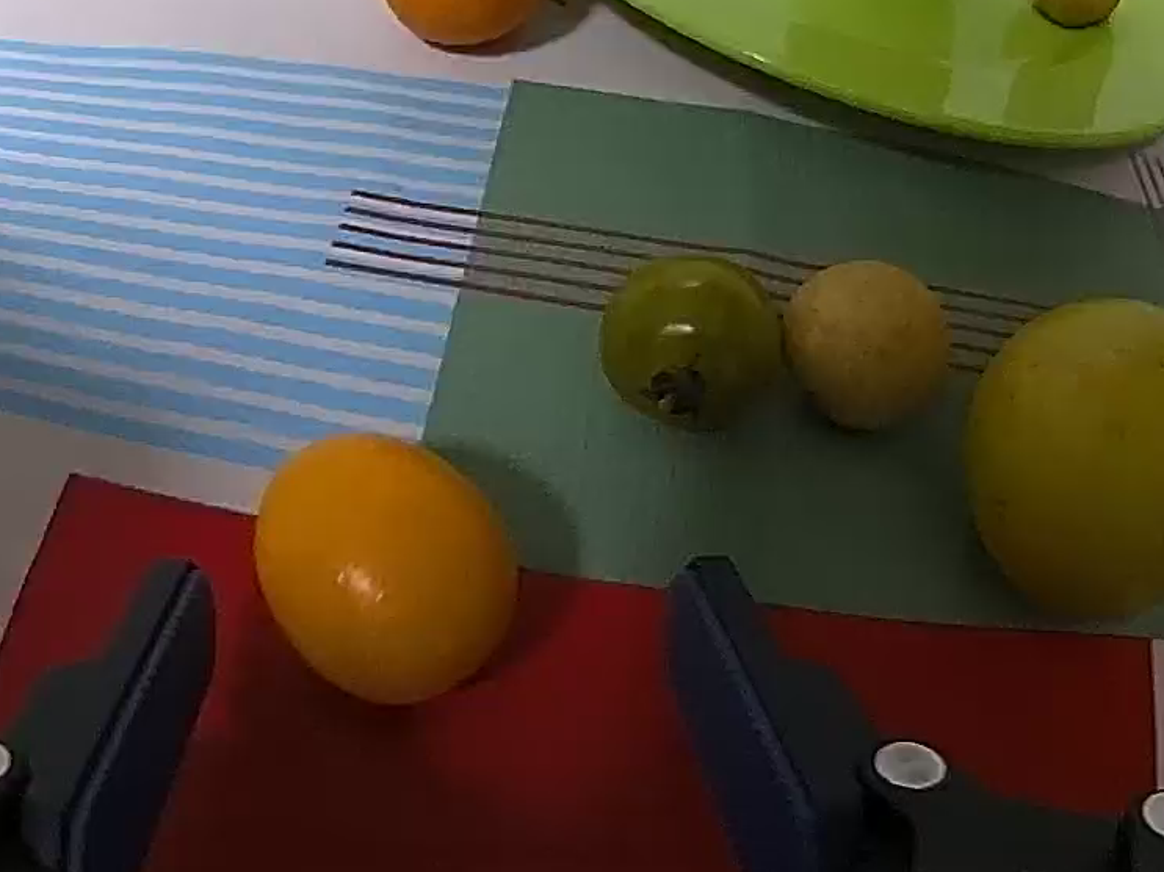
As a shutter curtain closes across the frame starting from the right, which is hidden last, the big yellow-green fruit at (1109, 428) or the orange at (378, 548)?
The orange.
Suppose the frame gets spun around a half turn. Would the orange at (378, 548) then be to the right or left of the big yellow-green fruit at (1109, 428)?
Right.
